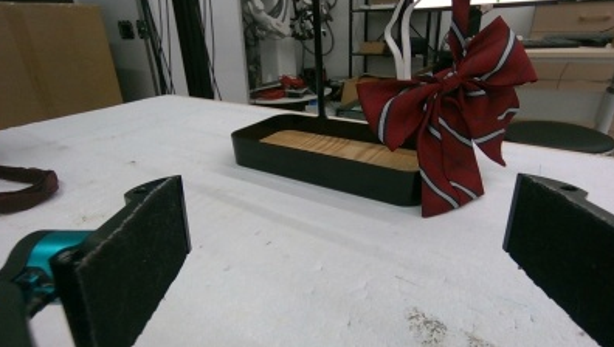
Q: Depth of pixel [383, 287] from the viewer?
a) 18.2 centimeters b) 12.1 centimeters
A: a) 18.2 centimeters
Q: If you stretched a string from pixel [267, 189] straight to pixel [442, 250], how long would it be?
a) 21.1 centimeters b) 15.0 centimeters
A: b) 15.0 centimeters
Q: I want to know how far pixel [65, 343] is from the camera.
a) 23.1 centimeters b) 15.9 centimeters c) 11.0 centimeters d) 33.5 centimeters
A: b) 15.9 centimeters
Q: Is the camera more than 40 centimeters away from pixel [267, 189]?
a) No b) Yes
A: a) No
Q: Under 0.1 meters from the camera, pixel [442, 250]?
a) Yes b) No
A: b) No
